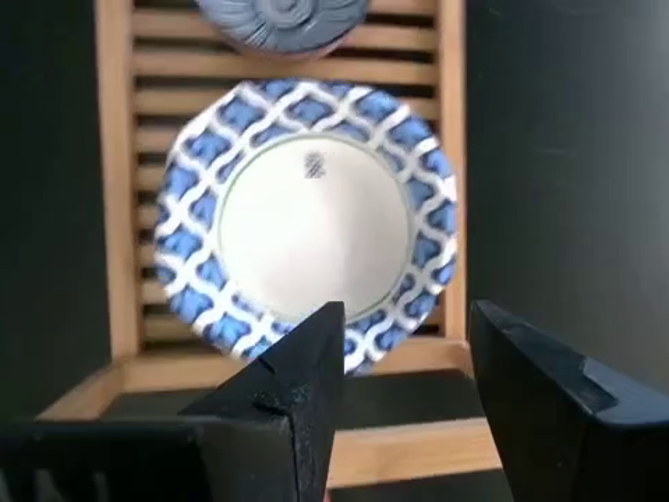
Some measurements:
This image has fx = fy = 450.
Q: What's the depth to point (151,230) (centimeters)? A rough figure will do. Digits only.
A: 34
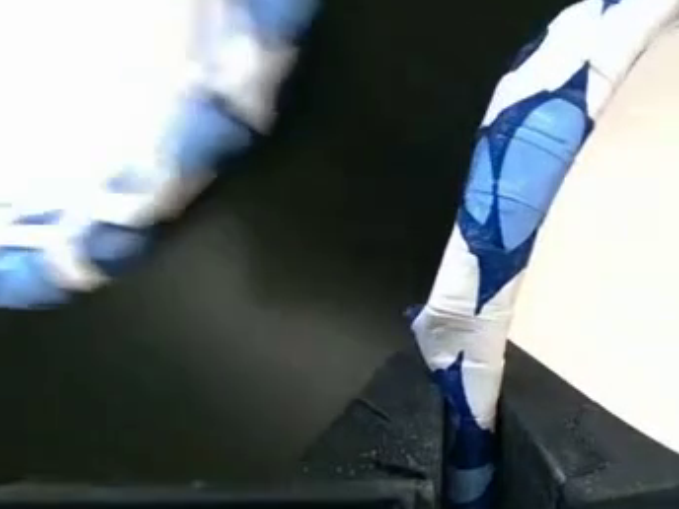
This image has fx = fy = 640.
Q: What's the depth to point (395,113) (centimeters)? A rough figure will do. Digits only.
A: 20
